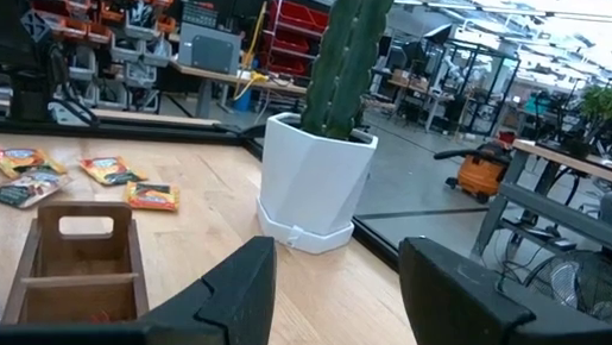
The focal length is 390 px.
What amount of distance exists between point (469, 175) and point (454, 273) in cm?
397.5

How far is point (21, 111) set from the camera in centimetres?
56.5

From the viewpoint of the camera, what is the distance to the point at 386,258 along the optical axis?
478 mm

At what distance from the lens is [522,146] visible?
2.246 m

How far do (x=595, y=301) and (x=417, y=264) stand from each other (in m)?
2.451

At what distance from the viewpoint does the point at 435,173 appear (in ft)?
14.215

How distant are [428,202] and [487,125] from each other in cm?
257.2

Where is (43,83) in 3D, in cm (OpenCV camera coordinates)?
(-39.6, -13.3, 56.9)

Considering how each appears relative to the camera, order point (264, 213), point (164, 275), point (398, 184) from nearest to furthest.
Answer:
1. point (164, 275)
2. point (264, 213)
3. point (398, 184)

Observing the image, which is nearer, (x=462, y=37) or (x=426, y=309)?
(x=426, y=309)

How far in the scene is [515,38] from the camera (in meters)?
5.098

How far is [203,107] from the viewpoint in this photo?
259.9 cm

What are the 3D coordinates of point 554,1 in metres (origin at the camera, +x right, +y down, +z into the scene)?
(3.123, -2.145, 4.876)

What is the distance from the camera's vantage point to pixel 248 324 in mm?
71

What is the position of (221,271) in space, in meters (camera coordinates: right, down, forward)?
(-0.017, 0.020, 0.077)

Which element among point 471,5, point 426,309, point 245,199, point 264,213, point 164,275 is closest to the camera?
point 426,309

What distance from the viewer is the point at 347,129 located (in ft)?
1.522

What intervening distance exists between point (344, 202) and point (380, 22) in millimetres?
207

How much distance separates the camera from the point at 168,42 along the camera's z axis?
2130 mm

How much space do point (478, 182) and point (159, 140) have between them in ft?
11.586

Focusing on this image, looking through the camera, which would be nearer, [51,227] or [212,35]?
[51,227]

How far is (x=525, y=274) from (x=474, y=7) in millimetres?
4082

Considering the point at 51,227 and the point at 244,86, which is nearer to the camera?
the point at 51,227
